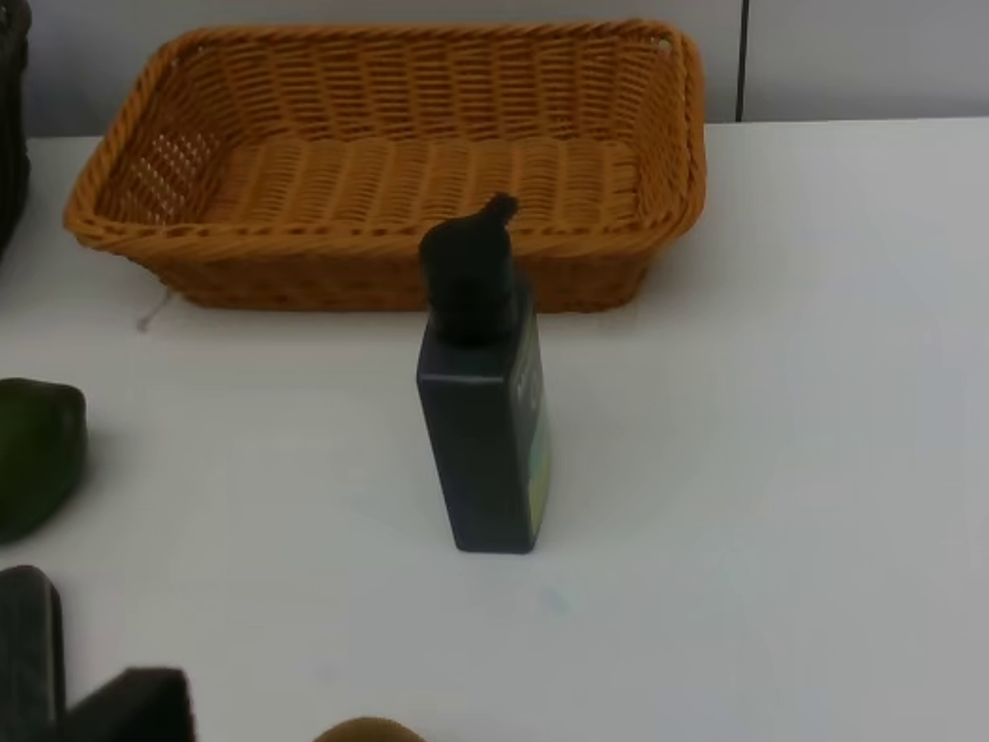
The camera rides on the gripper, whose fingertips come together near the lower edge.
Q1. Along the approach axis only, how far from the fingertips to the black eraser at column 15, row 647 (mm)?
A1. For the fingertips to be even with the black eraser at column 15, row 647, the arm must advance 260 millimetres.

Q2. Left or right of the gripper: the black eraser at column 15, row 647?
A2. Relative to the end effector, the black eraser at column 15, row 647 falls on the left.

